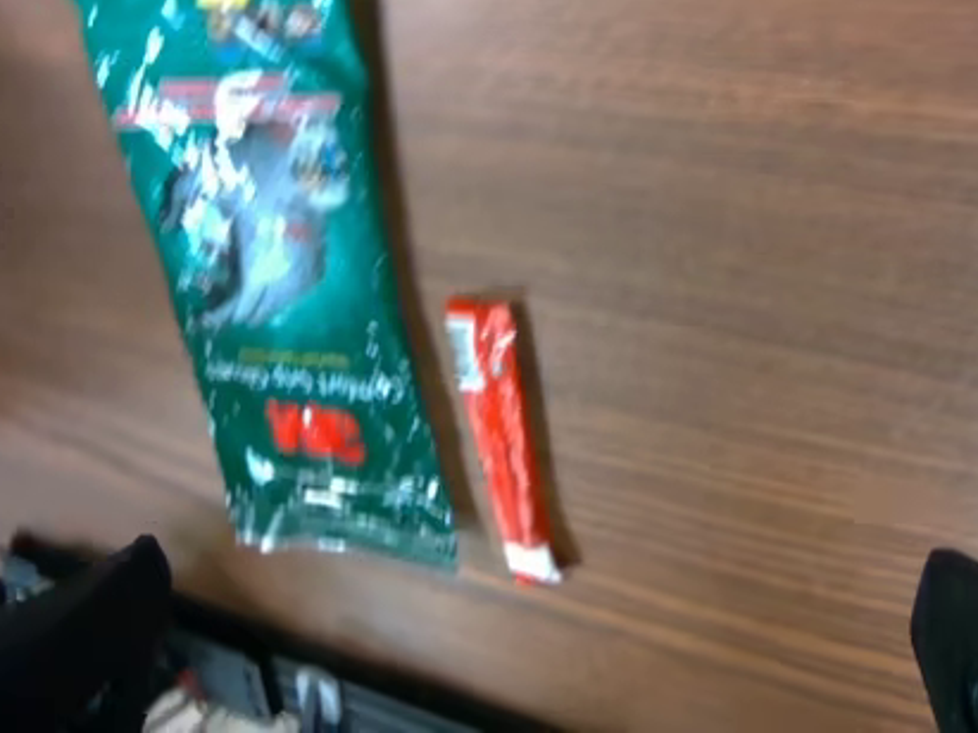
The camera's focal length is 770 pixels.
Question: Looking through the camera, which side of the red packet @ 479,320 does the green packet @ 220,27 sit on, left or right?
Answer: left

Question: Suppose the green packet @ 220,27 got nudged directly away from the red packet @ 479,320. Would it move to the right or left in the image?
Answer: left

Question: Picture a shutter sliding up over the image from the bottom. Which gets covered first: the red packet @ 479,320 or the green packet @ 220,27?
Answer: the red packet

